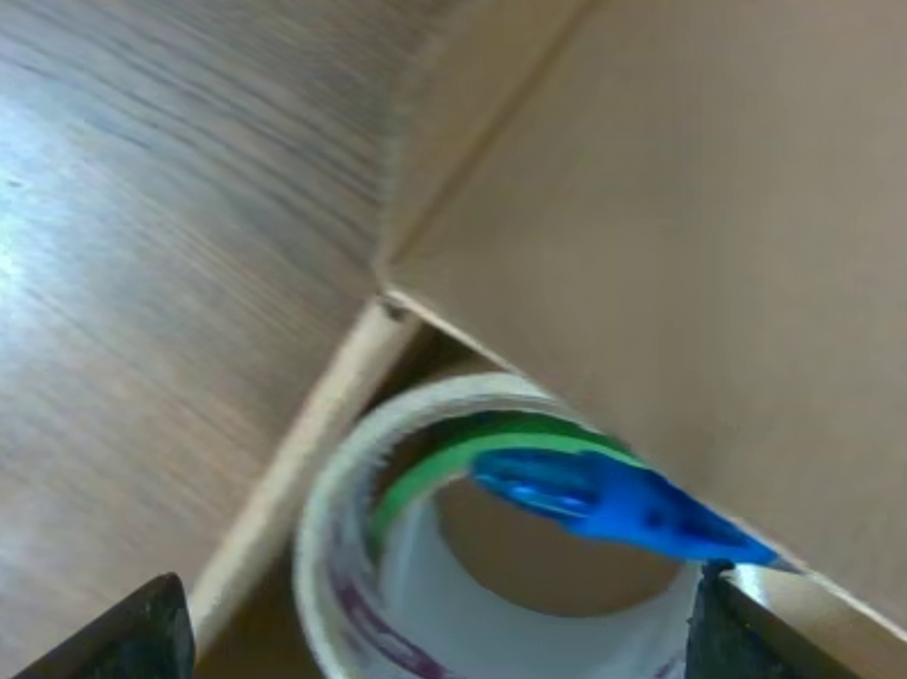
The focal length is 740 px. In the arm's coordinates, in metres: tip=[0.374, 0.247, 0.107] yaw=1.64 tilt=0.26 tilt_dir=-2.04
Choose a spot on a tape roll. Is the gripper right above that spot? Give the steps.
Tape roll: pixel (466, 673)
Where the gripper would land: (510, 428)
Gap right in the picture ~ -0.009 m
Gap up in the picture ~ -0.067 m
Picture right, in the arm's axes = (cos(yaw), sin(yaw)) = (cos(1.64), sin(1.64)) = (-0.069, 0.998)
Picture up, in the arm's axes = (-sin(yaw), cos(yaw)) = (-0.998, -0.069)
Move = gap right * picture right + gap up * picture up = -0.009 * (-0.069, 0.998) + (-0.067) * (-0.998, -0.069) = (0.067, -0.004) m
Goal = tip + move = (0.374, 0.247) + (0.067, -0.004) = (0.441, 0.243) m
Distance to move = sqrt(0.067**2 + (-0.004)**2) = 0.067 m
Lined up (within 0.02 m)? 0.067 >= 0.02, so no
